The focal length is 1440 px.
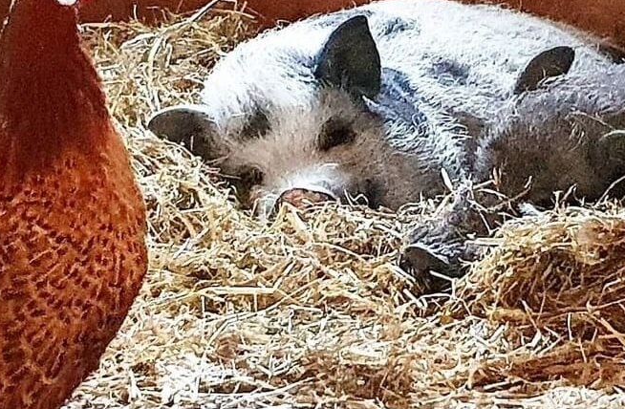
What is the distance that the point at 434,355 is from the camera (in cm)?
305

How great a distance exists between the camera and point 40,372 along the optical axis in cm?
219

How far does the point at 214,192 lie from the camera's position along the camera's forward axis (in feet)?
13.6

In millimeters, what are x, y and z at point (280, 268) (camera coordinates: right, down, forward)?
(-79, 157, 3564)

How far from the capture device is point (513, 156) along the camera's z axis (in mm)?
3702

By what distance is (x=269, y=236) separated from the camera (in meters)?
3.76

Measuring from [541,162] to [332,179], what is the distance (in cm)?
70

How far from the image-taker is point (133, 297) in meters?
2.32

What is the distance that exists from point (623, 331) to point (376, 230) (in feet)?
3.06

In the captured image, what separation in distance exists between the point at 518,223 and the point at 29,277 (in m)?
1.58

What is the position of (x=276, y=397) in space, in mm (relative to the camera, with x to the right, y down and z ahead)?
(-70, 380, 2859)

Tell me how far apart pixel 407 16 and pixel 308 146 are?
0.80 m

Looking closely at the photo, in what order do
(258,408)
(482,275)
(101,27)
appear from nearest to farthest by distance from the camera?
(258,408)
(482,275)
(101,27)

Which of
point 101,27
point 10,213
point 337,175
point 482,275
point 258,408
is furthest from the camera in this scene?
point 101,27

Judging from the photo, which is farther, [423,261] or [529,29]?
[529,29]

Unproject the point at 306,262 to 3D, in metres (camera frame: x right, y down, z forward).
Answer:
(-0.02, 0.14, 3.60)

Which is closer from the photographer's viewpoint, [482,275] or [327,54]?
[482,275]

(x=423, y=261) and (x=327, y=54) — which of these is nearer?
(x=423, y=261)

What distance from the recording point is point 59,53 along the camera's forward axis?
2.18 m

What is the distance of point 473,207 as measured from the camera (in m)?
3.59

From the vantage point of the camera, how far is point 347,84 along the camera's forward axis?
432 cm

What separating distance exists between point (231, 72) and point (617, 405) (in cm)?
212

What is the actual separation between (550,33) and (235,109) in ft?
3.83
